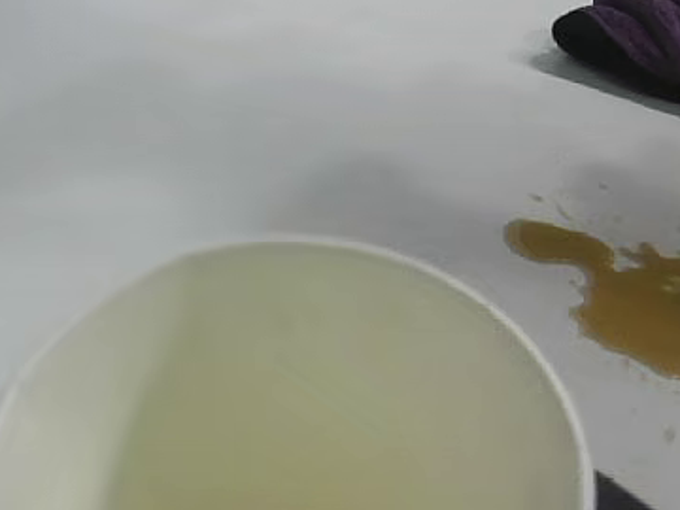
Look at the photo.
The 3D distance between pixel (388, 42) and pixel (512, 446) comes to 0.31m.
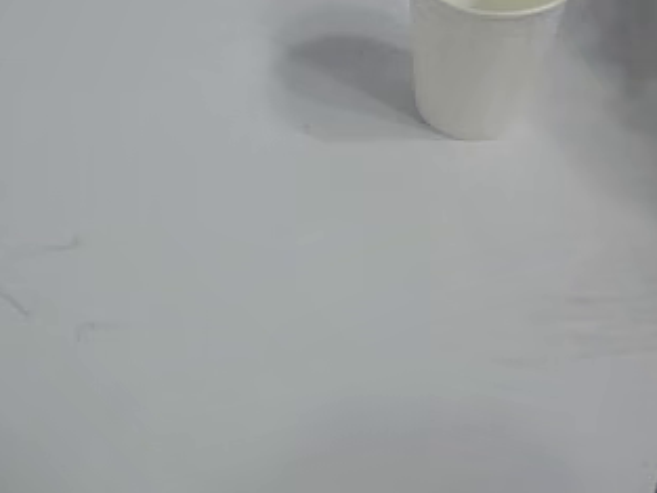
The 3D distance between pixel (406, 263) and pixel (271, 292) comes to 0.06m.
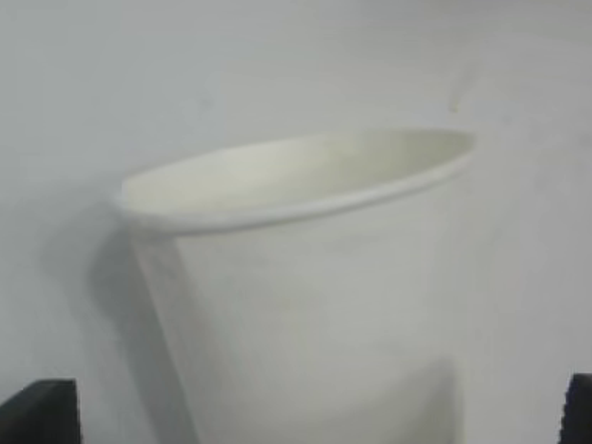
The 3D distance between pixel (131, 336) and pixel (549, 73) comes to 0.13m.
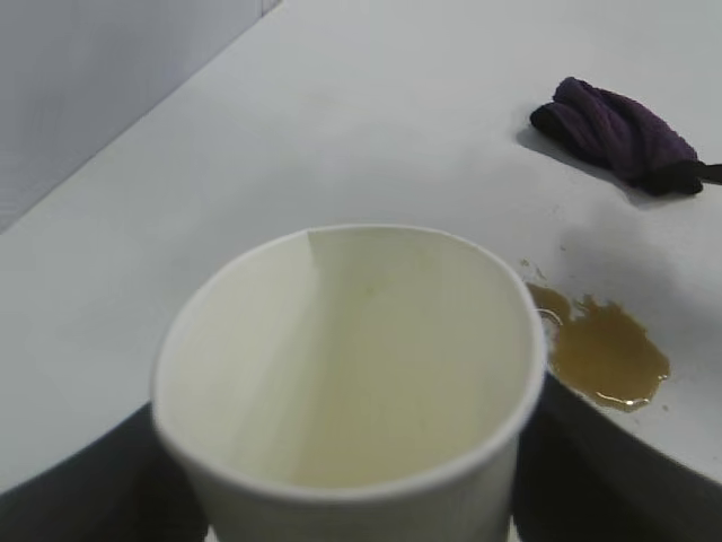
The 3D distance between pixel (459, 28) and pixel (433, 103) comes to 0.10m.
